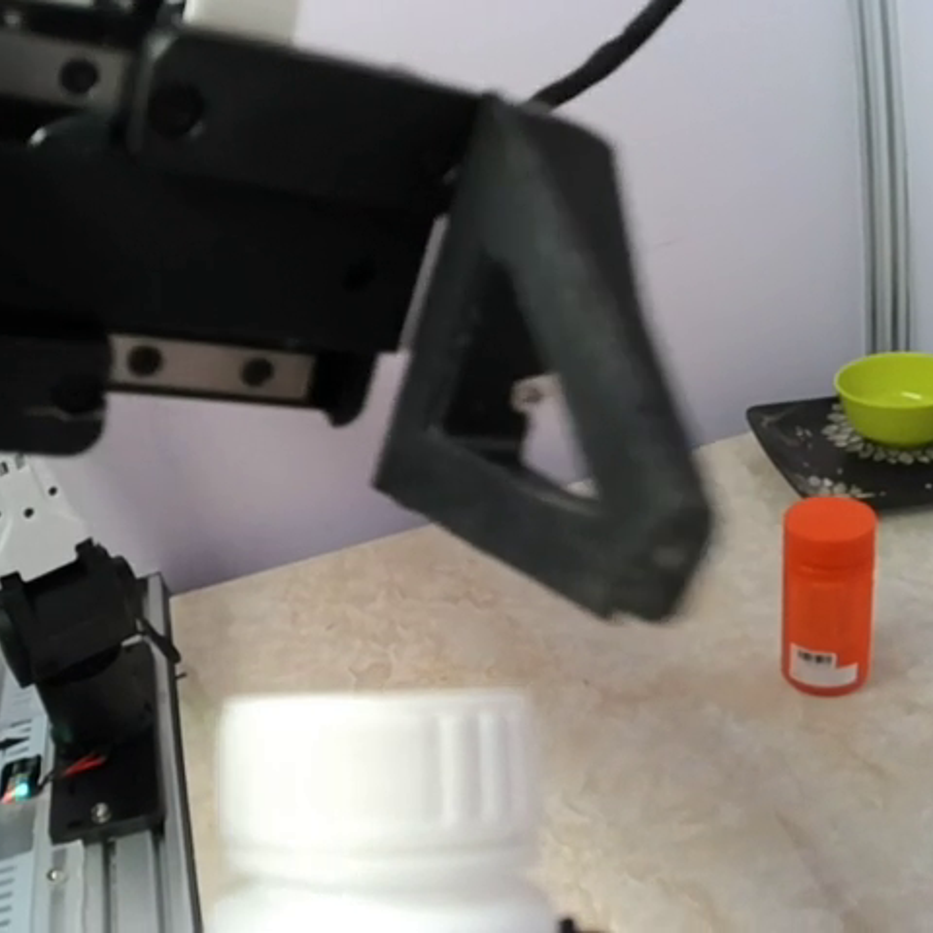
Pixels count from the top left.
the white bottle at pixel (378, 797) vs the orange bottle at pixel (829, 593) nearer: The white bottle.
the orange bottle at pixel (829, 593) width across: 51 millimeters.
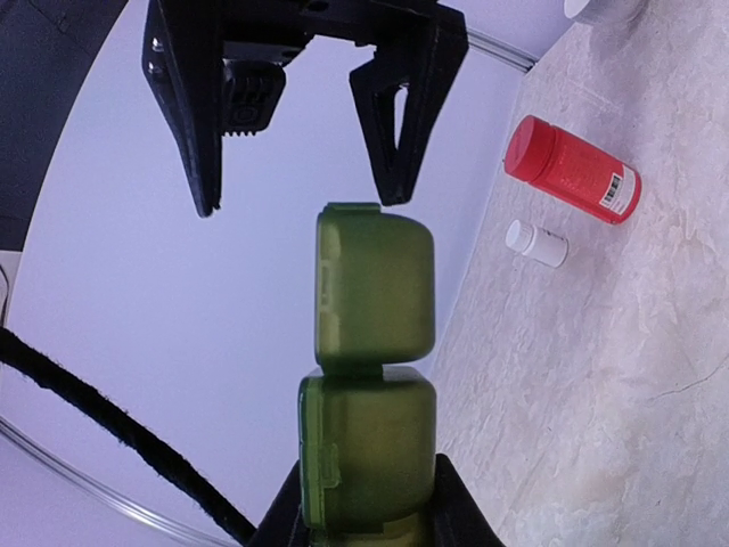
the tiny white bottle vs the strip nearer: The strip.
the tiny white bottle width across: 30 millimeters.
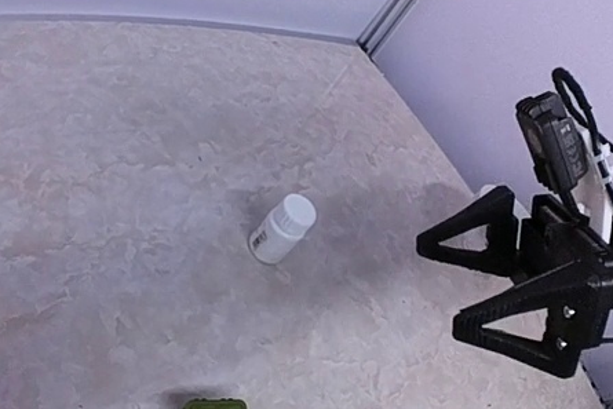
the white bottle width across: 31 millimeters.
